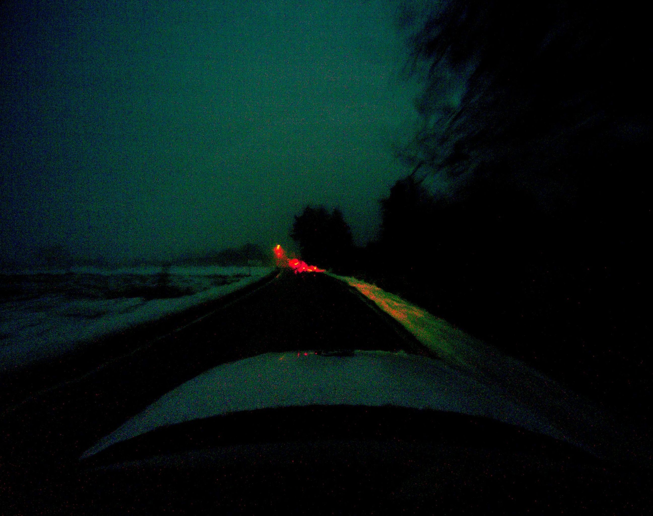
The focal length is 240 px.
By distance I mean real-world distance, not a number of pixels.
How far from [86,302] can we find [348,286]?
422 inches

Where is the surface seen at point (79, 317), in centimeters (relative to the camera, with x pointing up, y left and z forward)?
(-158, 658, 639)

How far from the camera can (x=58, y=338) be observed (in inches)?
182

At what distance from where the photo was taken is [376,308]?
7.38 m

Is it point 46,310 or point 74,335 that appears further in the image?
point 46,310

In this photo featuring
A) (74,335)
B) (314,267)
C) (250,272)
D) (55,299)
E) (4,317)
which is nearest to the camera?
(74,335)

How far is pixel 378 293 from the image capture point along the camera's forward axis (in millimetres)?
10195

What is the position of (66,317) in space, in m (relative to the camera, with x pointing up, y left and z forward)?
(-1.55, 6.78, 6.26)

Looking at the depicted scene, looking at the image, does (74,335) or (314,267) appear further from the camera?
(314,267)

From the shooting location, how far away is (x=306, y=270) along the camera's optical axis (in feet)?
94.1

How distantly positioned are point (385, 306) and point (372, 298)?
1453mm

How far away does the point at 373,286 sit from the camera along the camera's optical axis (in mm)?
12888

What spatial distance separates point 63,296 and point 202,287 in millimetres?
5383

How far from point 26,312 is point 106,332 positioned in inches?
182

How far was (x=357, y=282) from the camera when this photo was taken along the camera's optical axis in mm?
14786

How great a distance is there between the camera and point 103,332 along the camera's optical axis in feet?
16.1

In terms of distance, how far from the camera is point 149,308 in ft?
25.1

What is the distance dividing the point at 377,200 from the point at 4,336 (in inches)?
531

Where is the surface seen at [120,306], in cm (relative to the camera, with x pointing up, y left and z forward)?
(-153, 651, 755)

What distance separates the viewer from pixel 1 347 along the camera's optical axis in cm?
427

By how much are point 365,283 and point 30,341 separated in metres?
12.3

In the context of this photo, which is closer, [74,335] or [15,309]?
[74,335]

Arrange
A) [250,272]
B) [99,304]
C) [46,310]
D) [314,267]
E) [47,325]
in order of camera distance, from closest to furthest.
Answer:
[47,325], [46,310], [99,304], [250,272], [314,267]
